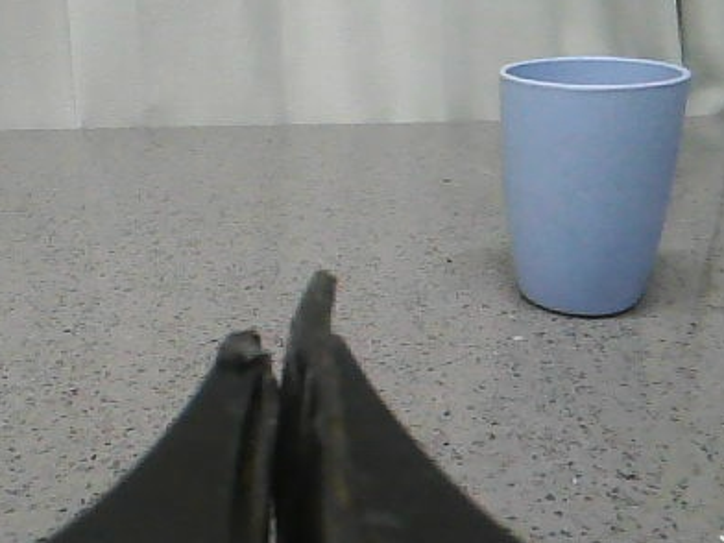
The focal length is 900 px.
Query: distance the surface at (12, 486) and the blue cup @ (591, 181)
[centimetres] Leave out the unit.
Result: 24.9
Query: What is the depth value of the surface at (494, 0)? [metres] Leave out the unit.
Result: 0.760
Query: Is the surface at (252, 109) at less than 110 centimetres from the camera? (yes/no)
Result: yes
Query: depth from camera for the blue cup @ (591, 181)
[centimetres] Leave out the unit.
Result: 38.1
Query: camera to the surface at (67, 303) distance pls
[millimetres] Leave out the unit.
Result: 430
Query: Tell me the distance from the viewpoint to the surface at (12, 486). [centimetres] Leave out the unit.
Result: 29.5
